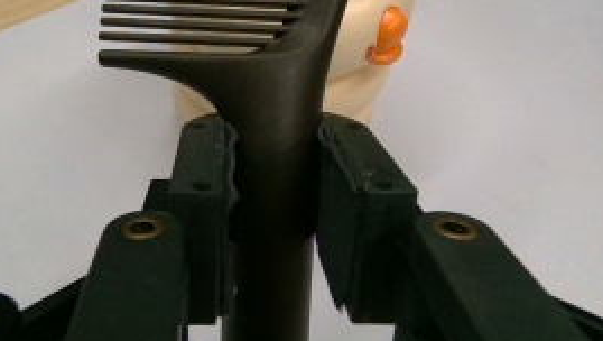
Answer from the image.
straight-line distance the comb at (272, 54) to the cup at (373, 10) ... 0.094 metres.
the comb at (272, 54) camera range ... 0.095 metres.
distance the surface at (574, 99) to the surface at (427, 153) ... 0.110 metres.
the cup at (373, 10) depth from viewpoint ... 0.177 metres.
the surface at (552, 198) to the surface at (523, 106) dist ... 0.064 metres.
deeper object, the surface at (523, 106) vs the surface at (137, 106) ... The surface at (523, 106).
